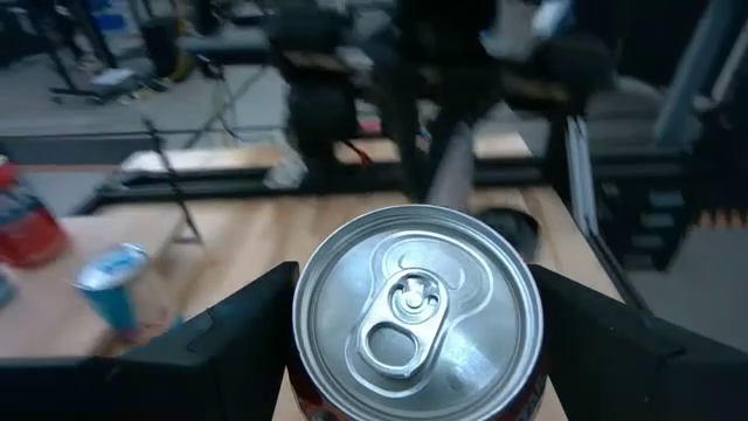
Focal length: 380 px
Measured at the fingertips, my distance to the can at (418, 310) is 3 centimeters.
